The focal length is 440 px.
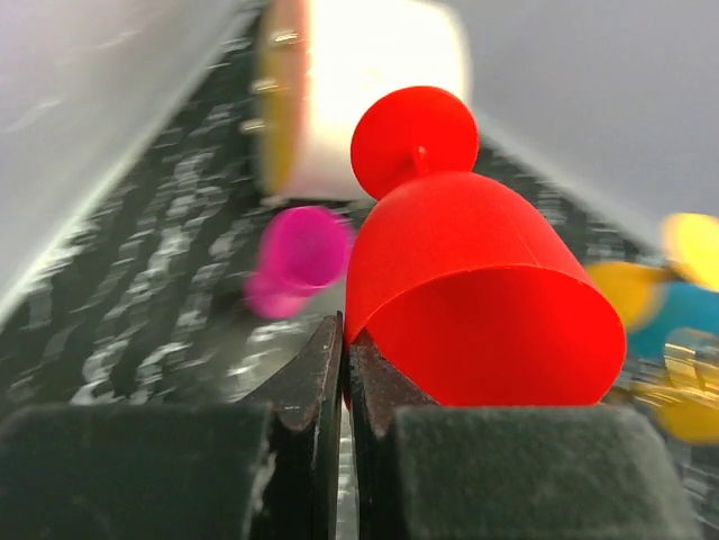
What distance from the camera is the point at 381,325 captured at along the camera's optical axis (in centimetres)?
17.1

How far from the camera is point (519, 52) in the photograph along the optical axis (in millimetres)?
670

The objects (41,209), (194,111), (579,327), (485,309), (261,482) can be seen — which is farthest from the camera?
(194,111)

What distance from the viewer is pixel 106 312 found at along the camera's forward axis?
489 millimetres

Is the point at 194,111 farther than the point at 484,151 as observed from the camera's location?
No

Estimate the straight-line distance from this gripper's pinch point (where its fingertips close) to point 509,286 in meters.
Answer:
0.07

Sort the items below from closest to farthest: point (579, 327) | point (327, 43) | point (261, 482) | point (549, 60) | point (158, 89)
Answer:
point (261, 482) → point (579, 327) → point (327, 43) → point (158, 89) → point (549, 60)

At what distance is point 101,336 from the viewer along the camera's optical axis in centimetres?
48.0

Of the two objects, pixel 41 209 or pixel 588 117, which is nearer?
pixel 41 209

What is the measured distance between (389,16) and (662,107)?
0.49 m

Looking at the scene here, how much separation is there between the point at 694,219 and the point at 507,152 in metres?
0.39

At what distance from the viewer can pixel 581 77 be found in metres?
0.66

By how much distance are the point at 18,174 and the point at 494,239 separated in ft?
1.40

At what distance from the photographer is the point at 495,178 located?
72.2 centimetres

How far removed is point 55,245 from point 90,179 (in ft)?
0.28

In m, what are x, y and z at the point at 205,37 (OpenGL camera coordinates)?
(-0.184, 0.295, -0.549)

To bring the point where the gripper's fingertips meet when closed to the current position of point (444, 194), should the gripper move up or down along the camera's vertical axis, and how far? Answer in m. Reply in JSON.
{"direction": "up", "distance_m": 0.046}

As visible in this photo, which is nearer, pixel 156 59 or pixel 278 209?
pixel 156 59

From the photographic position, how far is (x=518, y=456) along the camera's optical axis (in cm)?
3.1

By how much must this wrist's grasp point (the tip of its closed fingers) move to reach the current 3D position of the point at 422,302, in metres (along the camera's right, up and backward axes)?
(0.032, 0.007, -0.035)

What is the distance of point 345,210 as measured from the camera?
24.15 inches

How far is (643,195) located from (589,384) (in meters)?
0.81

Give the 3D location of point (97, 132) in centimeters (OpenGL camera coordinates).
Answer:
(-26.4, 14.6, -45.2)

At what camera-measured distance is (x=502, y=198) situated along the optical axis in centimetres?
14.5

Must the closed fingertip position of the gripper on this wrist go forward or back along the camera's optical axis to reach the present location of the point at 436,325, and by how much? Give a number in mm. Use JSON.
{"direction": "forward", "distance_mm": 29}

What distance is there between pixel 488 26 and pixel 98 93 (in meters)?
0.55

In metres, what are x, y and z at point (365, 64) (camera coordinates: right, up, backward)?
(0.013, 0.185, -0.389)
